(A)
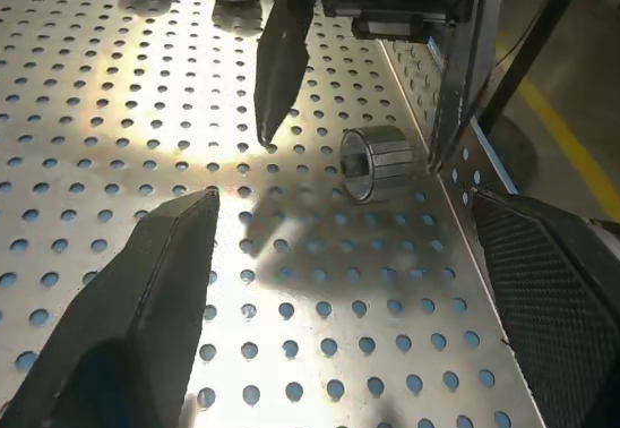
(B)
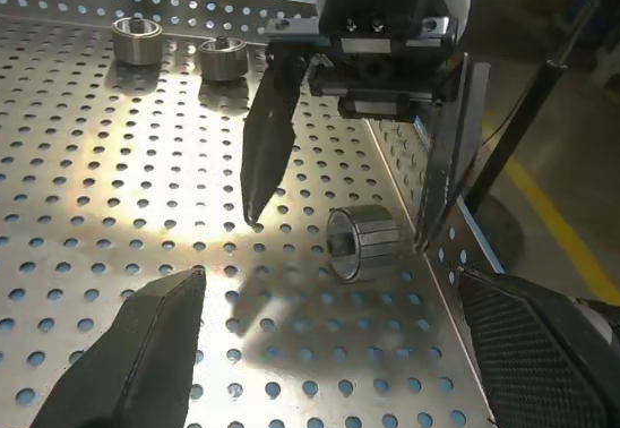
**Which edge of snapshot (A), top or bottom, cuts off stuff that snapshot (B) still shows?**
top

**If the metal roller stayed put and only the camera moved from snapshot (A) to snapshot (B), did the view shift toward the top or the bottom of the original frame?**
the top

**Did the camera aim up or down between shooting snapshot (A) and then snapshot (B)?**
up

